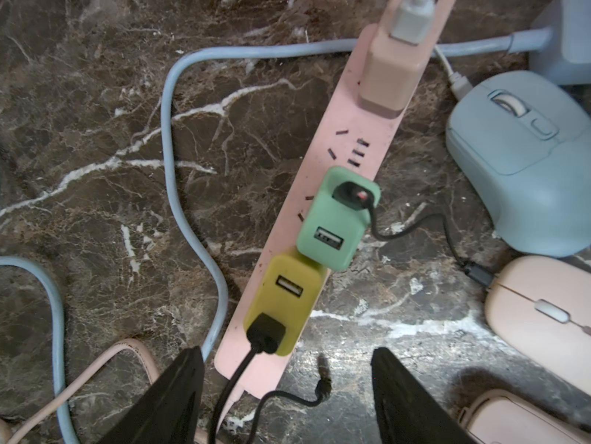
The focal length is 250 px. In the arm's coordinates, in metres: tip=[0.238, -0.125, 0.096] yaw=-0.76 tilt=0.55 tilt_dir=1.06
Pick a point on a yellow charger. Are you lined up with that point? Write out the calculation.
Yellow charger: pixel (293, 278)
Going straight down, the gripper lands at: (289, 346)
Offset right in the image ≈ 0.002 m
Offset up in the image ≈ 0.028 m
Image right, in the arm's axes = (cos(yaw), sin(yaw)) = (cos(-0.76), sin(-0.76)) = (0.725, -0.689)
Image up, in the arm's axes = (-sin(yaw), cos(yaw)) = (0.689, 0.725)
Move = offset right × image right + offset up × image up = 0.002 × (0.725, -0.689) + 0.028 × (0.689, 0.725) = (0.021, 0.019) m
Goal = tip + move = (0.238, -0.125) + (0.021, 0.019) = (0.259, -0.106) m
Distance to move = √(0.021² + 0.019²) = 0.028 m
Lined up (within 0.02 m)? 0.028 ≥ 0.02, so no
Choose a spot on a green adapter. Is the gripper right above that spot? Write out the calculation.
Green adapter: pixel (335, 222)
Going straight down, the gripper lands at: (289, 346)
Offset right in the image ≈ 0.021 m
Offset up in the image ≈ 0.050 m
Image right, in the arm's axes = (cos(yaw), sin(yaw)) = (cos(-0.76), sin(-0.76)) = (0.725, -0.689)
Image up, in the arm's axes = (-sin(yaw), cos(yaw)) = (0.689, 0.725)
Move = offset right × image right + offset up × image up = 0.021 × (0.725, -0.689) + 0.050 × (0.689, 0.725) = (0.050, 0.022) m
Goal = tip + move = (0.238, -0.125) + (0.050, 0.022) = (0.288, -0.103) m
Distance to move = √(0.050² + 0.022²) = 0.055 m
Lined up (within 0.02 m)? 0.055 ≥ 0.02, so no
